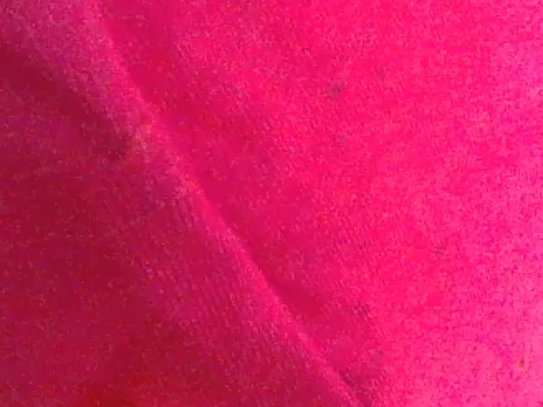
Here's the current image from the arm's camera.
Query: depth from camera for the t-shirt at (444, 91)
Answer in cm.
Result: ~9.2 centimetres
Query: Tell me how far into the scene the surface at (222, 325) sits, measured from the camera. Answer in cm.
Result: ~8.0 centimetres
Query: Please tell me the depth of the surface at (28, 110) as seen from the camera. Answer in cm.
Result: ~6.7 centimetres
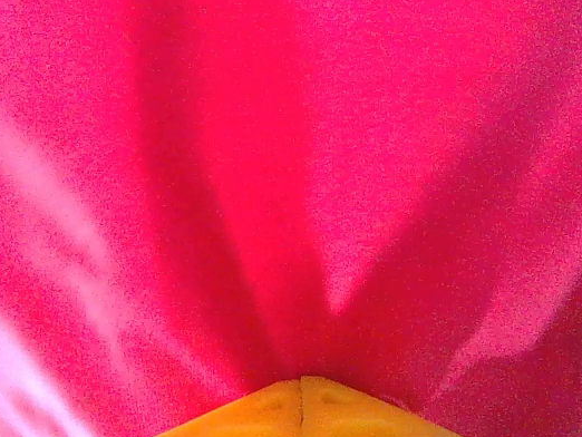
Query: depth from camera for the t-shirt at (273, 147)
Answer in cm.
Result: ~8.0 centimetres
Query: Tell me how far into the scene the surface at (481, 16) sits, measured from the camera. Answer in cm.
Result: ~6.7 centimetres
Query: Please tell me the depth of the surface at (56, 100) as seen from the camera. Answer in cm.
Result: ~8.6 centimetres
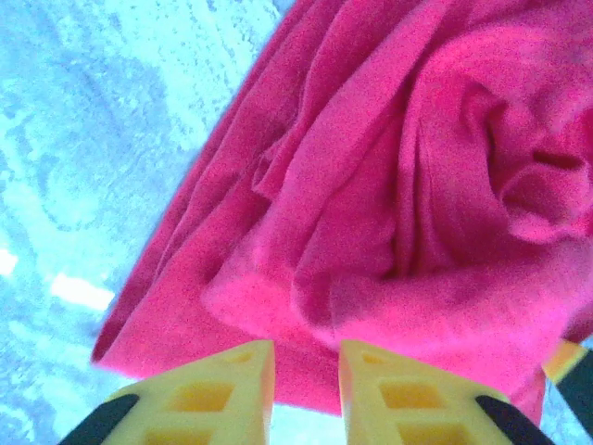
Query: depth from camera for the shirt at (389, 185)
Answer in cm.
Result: ~15.5 centimetres
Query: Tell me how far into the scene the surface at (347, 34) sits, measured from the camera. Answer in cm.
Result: ~14.2 centimetres
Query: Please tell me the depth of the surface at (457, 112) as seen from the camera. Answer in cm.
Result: ~16.1 centimetres
